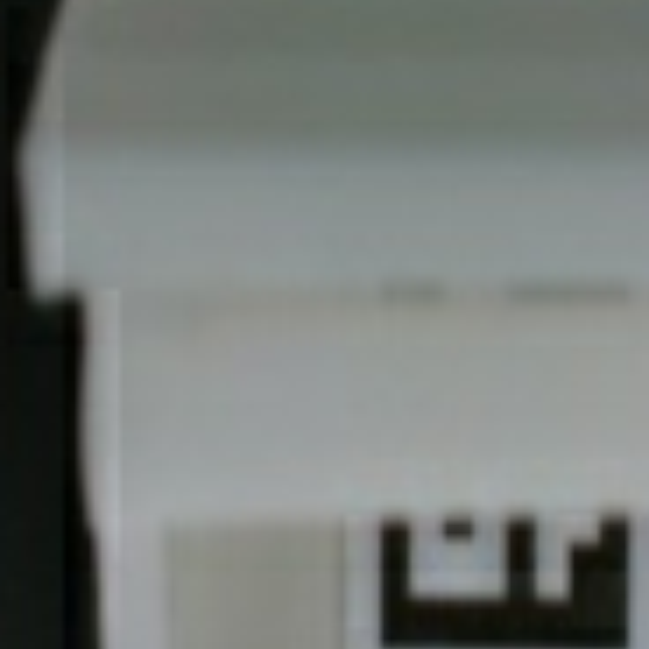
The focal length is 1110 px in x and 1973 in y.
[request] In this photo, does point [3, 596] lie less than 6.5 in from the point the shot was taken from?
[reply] Yes.
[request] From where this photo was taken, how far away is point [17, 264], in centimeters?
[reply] Roughly 11.0 cm.
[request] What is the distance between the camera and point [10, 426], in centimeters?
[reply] Roughly 11.5 cm.
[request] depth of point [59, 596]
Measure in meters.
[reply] Roughly 0.120 m.
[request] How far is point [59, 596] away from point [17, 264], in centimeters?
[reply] Roughly 2.2 cm.
